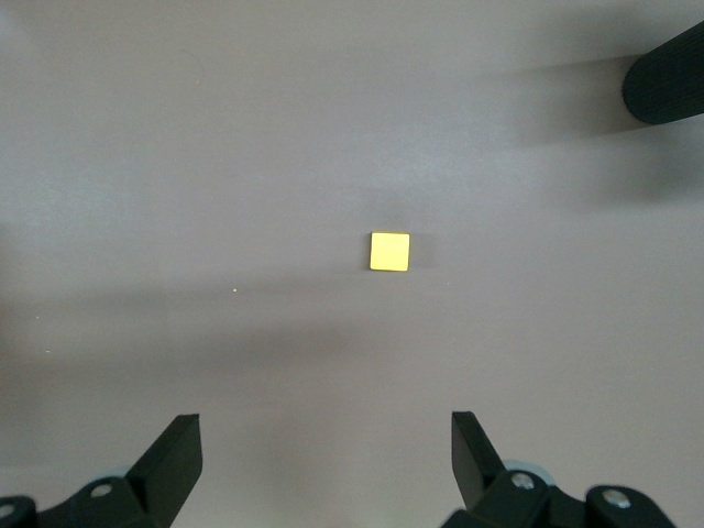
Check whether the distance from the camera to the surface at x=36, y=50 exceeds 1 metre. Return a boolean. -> false
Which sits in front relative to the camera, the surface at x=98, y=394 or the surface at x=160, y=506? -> the surface at x=160, y=506
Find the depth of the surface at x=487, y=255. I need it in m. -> 0.611 metres
